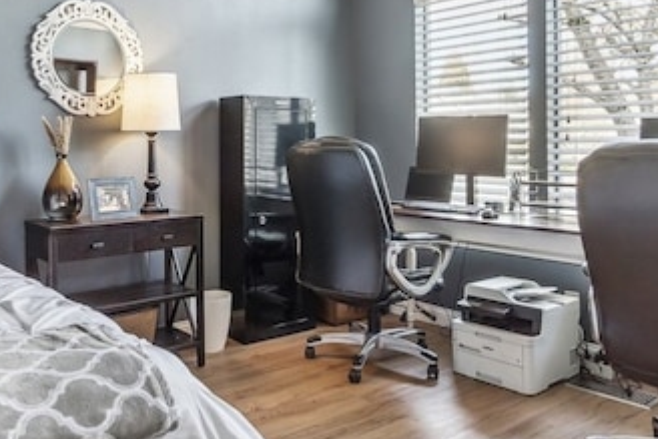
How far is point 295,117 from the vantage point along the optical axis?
382 cm

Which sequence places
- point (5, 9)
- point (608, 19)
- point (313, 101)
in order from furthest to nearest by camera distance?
point (313, 101)
point (608, 19)
point (5, 9)

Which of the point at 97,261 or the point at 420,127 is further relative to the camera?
the point at 420,127

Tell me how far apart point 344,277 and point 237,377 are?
2.32 feet

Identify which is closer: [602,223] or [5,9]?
[602,223]

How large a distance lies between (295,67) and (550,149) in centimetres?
166

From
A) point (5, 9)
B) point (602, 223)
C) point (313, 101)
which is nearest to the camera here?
point (602, 223)

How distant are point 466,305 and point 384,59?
199 cm

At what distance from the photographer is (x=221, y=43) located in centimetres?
376

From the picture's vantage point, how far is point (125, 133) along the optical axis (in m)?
3.36

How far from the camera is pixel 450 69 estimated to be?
4.22 metres

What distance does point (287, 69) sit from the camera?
4192 millimetres

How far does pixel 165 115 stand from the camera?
3.16m

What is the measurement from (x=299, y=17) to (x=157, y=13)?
1149mm

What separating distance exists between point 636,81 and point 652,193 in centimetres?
165

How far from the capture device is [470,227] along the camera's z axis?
3.46 m

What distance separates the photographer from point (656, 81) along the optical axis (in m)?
3.35

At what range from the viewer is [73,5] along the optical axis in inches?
119

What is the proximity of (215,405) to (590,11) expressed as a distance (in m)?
3.18

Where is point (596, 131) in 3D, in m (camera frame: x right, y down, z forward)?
(1.41, -0.49, 3.59)

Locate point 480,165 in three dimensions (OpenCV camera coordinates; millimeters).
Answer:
(825, -319, 3670)

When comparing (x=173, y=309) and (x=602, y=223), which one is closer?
(x=602, y=223)

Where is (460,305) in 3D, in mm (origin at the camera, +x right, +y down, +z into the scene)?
(621, 404, 3298)
